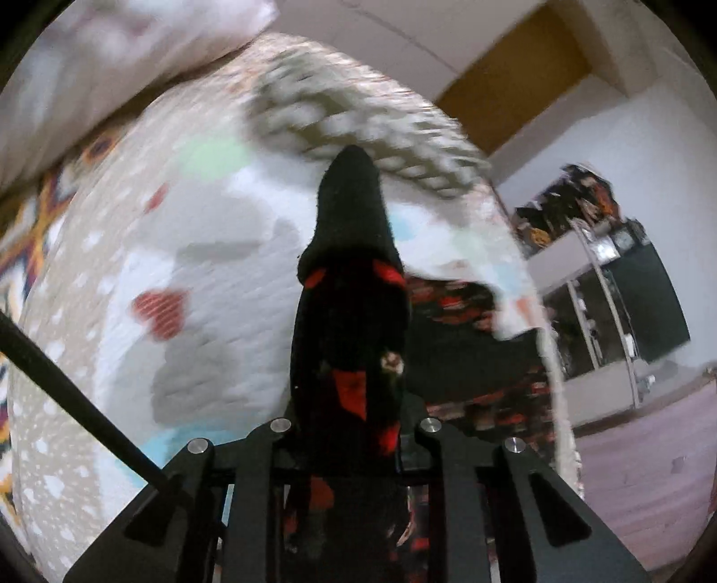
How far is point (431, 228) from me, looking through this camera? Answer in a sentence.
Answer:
Seen from the camera, point (431, 228) lies at a depth of 435 mm.
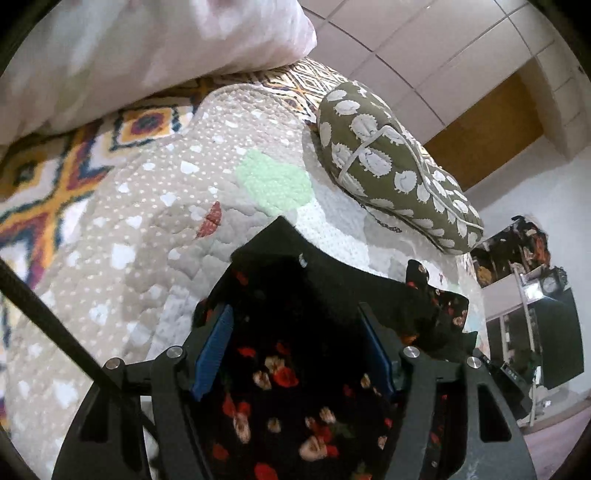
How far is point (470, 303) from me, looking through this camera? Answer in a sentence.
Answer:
Seen from the camera, point (470, 303) lies at a depth of 444 mm.
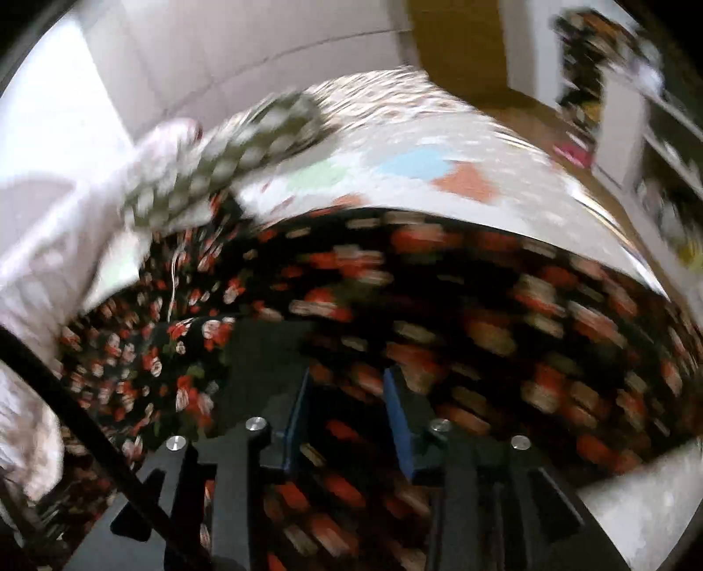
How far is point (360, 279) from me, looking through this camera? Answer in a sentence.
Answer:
Seen from the camera, point (360, 279) lies at a depth of 178 mm.
